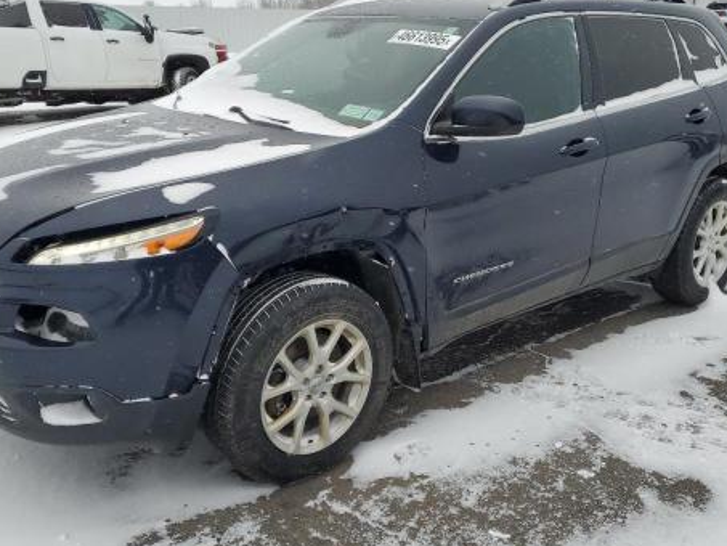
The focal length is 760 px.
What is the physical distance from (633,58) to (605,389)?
157 cm

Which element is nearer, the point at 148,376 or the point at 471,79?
the point at 148,376

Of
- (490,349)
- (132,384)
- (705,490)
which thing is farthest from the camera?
(490,349)

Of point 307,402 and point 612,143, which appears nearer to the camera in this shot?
point 307,402

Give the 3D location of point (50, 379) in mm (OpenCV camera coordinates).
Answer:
(-893, 304, 2180)

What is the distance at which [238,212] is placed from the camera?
7.59ft

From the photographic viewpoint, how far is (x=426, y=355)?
2986 mm

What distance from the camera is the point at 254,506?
2.55 metres

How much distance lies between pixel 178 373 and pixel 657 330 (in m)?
2.70

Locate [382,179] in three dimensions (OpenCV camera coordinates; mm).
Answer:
(67, -327, 2628)

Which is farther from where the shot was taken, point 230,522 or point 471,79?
point 471,79

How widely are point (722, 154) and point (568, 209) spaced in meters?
1.35

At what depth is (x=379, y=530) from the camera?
8.01 feet

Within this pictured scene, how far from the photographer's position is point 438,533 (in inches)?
95.5

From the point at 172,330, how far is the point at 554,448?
151 cm

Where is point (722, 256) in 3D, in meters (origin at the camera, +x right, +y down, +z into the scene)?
(2.05, -0.10, 4.34)

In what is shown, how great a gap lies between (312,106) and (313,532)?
1.59 metres

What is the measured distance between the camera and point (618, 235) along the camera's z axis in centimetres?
355

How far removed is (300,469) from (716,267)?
289 cm

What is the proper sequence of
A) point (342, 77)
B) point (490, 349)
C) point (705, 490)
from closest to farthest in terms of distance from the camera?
point (705, 490), point (342, 77), point (490, 349)

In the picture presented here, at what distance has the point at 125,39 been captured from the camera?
1079cm

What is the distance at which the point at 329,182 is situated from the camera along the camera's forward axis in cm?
252

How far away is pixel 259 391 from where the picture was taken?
2435mm
